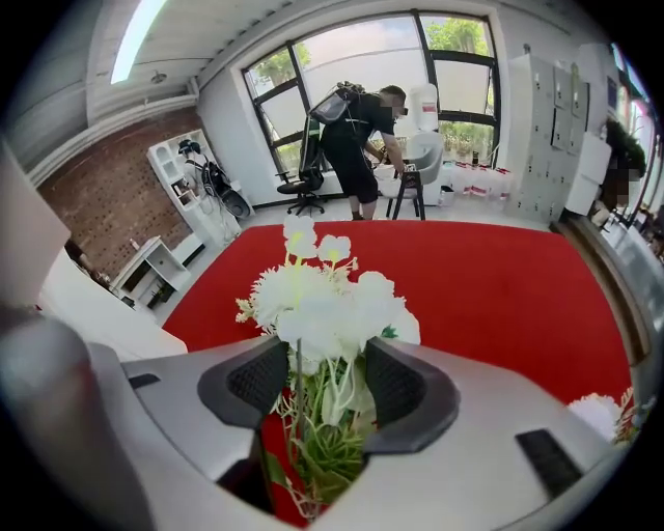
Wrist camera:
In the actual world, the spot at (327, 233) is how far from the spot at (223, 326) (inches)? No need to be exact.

Approximately 9 inches.

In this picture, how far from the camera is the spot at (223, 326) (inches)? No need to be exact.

Approximately 8 inches.

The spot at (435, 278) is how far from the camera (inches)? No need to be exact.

Approximately 7 inches.

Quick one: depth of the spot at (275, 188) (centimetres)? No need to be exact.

Approximately 272 centimetres.

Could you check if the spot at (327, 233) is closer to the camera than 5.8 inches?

No.

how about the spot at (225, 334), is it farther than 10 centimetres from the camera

Yes.

